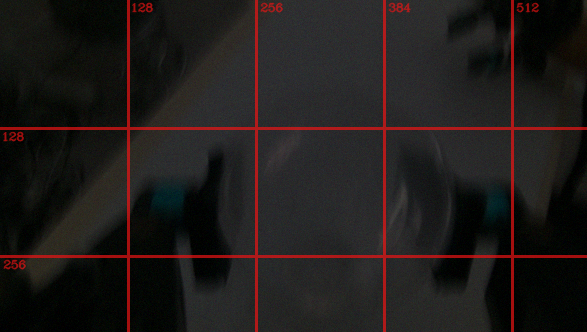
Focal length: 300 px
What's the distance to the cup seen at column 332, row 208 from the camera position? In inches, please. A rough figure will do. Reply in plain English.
The distance between the lens and the cup seen at column 332, row 208 is 3 inches.

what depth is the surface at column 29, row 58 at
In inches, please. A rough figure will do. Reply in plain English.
The camera depth at the surface at column 29, row 58 is 68 inches.

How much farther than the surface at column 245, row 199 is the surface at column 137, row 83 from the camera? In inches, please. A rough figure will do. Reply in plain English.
In this image, the surface at column 137, row 83 is behind the surface at column 245, row 199 by roughly 54 inches.

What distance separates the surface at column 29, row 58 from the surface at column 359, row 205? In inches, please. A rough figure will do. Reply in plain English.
The Euclidean distance from the surface at column 29, row 58 to the surface at column 359, row 205 measures 92 inches.

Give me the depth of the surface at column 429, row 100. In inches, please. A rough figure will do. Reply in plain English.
From the lens, the surface at column 429, row 100 is about 17 inches away.

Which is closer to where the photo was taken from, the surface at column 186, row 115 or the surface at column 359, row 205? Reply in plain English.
Between the surface at column 186, row 115 and the surface at column 359, row 205, the one that comes first in depth is the surface at column 359, row 205.

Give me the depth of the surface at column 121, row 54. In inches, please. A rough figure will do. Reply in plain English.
The surface at column 121, row 54 appears at a camera distance of 64 inches.

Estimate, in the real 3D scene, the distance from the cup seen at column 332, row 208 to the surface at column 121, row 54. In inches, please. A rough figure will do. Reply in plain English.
In the real scene, the cup seen at column 332, row 208 and the surface at column 121, row 54 are separated by 75 inches, point to point.

